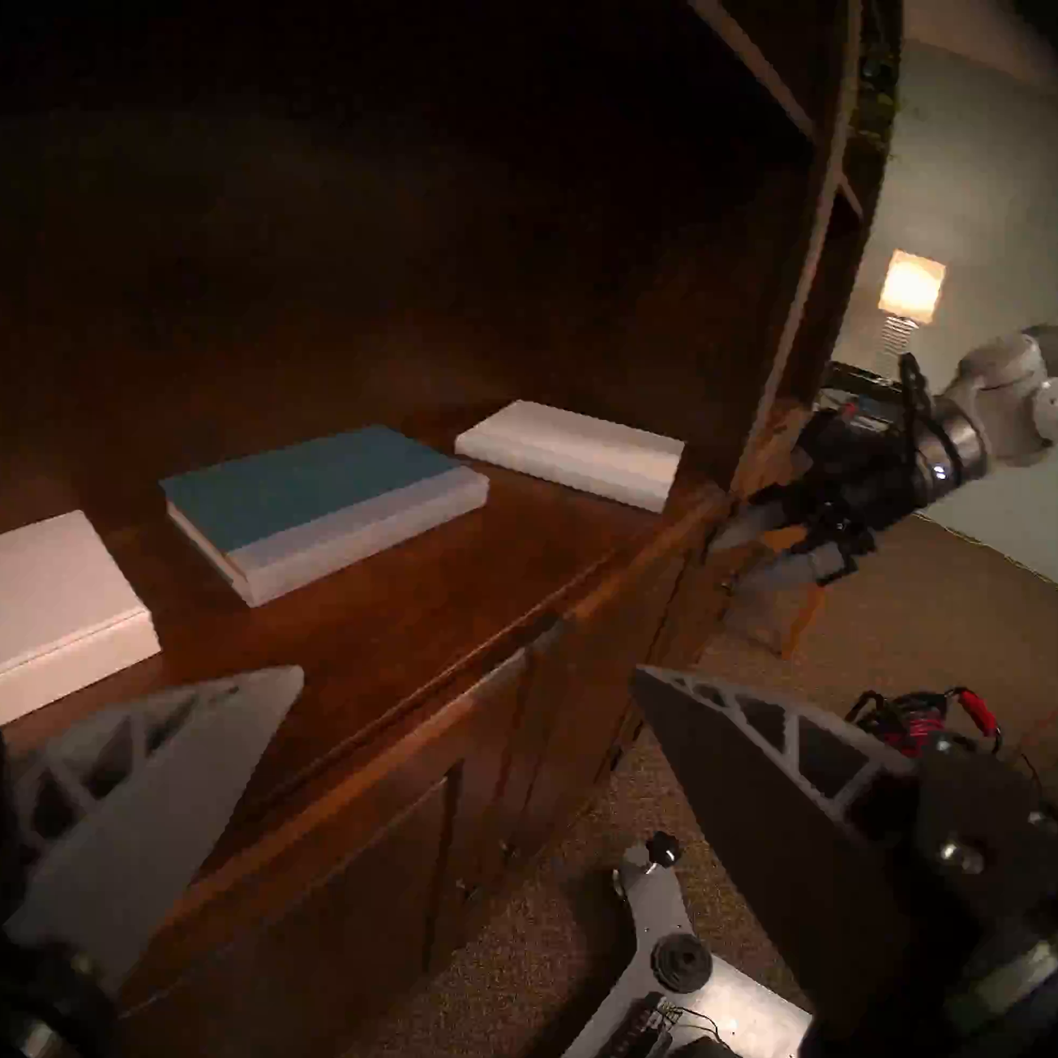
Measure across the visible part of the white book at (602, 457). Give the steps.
Actual size ≈ 23.6 cm
Endpoints: (480, 422), (673, 478)
Apparent size = √((673 − 480)² + (478 − 422)²) = 201 px
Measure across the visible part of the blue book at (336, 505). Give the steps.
Actual size ≈ 24.8 cm
Endpoints: (198, 545), (470, 468)
Apparent size = √((470 − 198)² + (545 − 468)²) = 283 px
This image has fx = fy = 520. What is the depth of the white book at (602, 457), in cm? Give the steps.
Depth = focal length × actual size / apparent size = 520 × 23.6 / 201 = 61.1 cm
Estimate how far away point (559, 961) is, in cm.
78.7
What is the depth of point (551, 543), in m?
0.460
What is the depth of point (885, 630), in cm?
165.1
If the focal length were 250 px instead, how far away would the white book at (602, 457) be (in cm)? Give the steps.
Depth = focal length × actual size / apparent size = 250 × 23.6 / 201 = 29.4 cm
